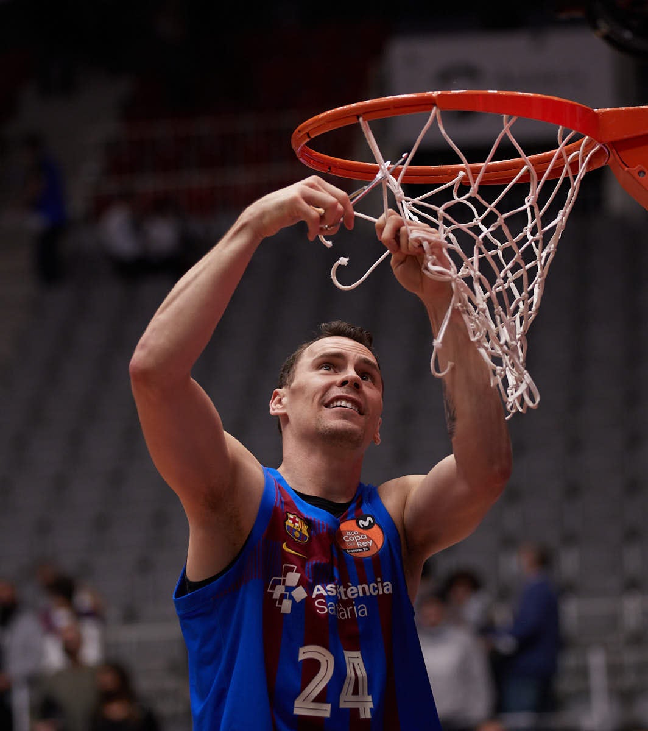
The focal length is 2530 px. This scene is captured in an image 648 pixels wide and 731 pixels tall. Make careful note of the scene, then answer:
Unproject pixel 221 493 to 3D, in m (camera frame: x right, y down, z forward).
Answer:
(-0.27, 0.33, 6.57)

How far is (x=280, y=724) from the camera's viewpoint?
6.45 metres

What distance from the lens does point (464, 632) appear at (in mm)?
15312

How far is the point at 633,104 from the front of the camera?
86.7 feet

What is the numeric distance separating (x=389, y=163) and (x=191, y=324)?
56.8 inches

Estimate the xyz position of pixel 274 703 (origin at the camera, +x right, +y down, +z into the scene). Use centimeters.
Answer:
(-13, 87, 648)

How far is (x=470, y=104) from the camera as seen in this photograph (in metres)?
6.91

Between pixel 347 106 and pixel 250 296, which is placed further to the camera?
pixel 250 296

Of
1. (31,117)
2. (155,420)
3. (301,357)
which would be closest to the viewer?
(155,420)

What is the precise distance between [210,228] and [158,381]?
2186 cm

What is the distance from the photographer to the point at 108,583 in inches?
824

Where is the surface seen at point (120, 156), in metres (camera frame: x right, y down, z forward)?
(-2.46, -2.53, 30.58)

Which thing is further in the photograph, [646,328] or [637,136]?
[646,328]

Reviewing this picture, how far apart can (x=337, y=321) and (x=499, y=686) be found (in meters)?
8.96

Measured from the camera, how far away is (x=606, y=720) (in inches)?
630

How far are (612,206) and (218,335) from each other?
193 inches

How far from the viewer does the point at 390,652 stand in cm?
684

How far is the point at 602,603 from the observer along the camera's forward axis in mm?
18203

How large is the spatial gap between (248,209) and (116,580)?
48.0ft

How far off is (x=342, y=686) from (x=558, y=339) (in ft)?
58.2

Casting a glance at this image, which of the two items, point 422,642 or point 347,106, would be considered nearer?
point 347,106

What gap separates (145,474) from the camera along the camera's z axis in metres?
23.4

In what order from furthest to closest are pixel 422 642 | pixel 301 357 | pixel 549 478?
pixel 549 478 > pixel 422 642 > pixel 301 357
